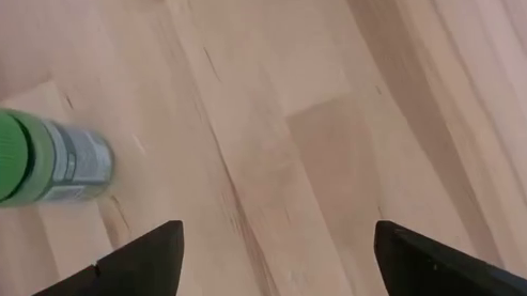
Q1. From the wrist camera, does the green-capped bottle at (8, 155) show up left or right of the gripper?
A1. Left

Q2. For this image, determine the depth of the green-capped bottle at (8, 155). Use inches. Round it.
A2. About 6 inches

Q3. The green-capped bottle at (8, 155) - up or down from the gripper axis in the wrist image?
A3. Up

